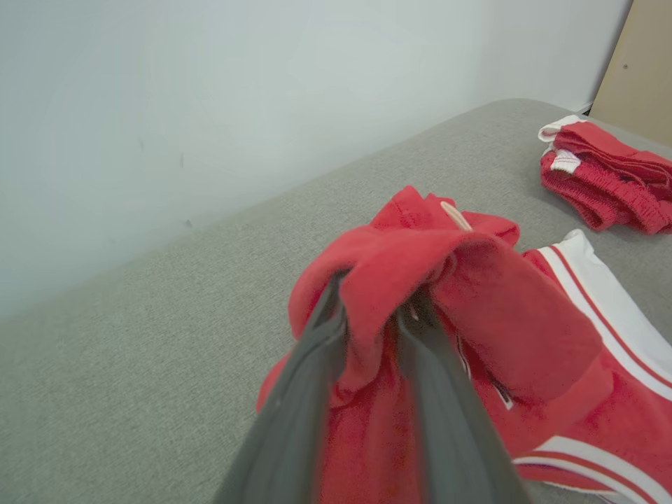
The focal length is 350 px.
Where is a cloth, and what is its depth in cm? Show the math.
Pixel: (619, 183)
Opposite edges: (595, 230), (632, 147)
Apparent span = sqrt((632 - 595)^2 + (230 - 147)^2) = 91 px
Physical span: about 7.8 cm
Depth = focal length * physical span / apparent span = 350 * 7.8 / 91 = 30.0 cm
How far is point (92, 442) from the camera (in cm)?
18.5
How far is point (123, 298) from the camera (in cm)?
26.9
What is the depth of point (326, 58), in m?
0.486
